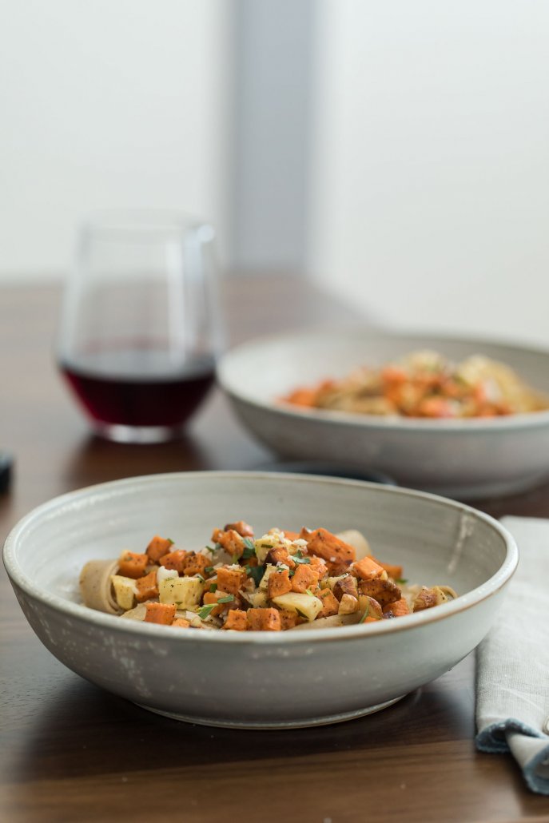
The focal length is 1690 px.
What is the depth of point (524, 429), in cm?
83.4
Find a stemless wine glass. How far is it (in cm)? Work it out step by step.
Position in the image: (141, 324)
Edges: (134, 442), (147, 212)
Size in the image = sqrt((147 - 134)**2 + (442 - 212)**2) = 230 px
True size ~ 12.8 cm
Distance from the camera = focal length * true size / size in the image = 1690 * 12.8 / 230 = 94.1 cm
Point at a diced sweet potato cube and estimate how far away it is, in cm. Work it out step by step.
Position in the image: (328, 548)
Edges: (301, 530), (352, 562)
Size in the image = sqrt((352 - 301)**2 + (562 - 530)**2) = 60 px
True size ~ 2.2 cm
Distance from the camera = focal length * true size / size in the image = 1690 * 2.2 / 60 = 62.0 cm
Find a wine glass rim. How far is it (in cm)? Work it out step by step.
Position in the image: (142, 222)
Edges: (83, 220), (212, 227)
Size in the image = sqrt((212 - 83)**2 + (227 - 220)**2) = 129 px
True size ~ 7.4 cm
Distance from the camera = focal length * true size / size in the image = 1690 * 7.4 / 129 = 96.9 cm
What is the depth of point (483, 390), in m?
0.932
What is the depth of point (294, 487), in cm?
71.3
